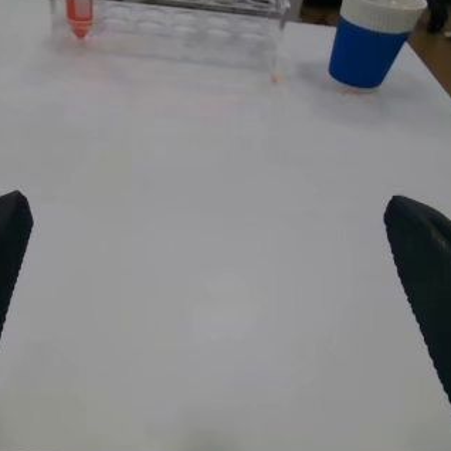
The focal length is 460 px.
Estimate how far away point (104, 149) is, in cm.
38.2
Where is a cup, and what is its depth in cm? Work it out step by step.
Location: (380, 13)
Edges: (337, 29), (403, 42)
Apparent size = sqrt((403 - 337)^2 + (42 - 29)^2) = 67 px
True size ≈ 6.5 cm
Depth = focal length * true size / apparent size = 460 * 6.5 / 67 = 44.6 cm
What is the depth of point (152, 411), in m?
0.23
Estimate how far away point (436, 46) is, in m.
2.61
